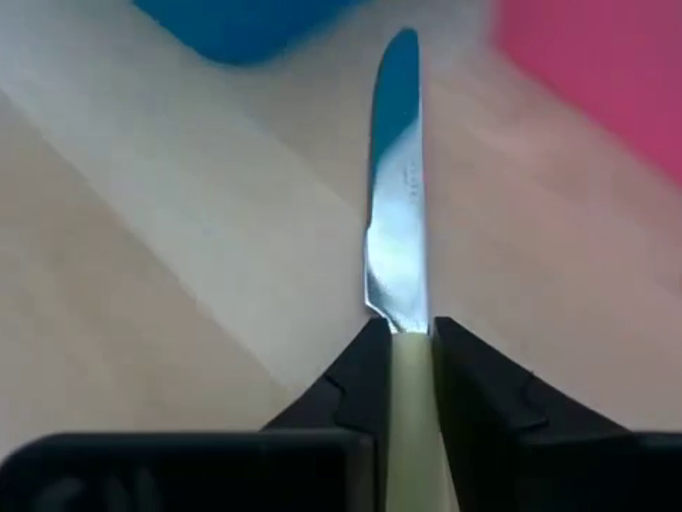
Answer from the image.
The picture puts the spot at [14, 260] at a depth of 9.5 cm.
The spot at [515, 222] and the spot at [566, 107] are 4.7 cm apart.
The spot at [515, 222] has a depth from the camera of 11.1 cm.
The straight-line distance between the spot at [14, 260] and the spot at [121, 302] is 2.3 cm.
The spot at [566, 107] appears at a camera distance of 13.2 cm.
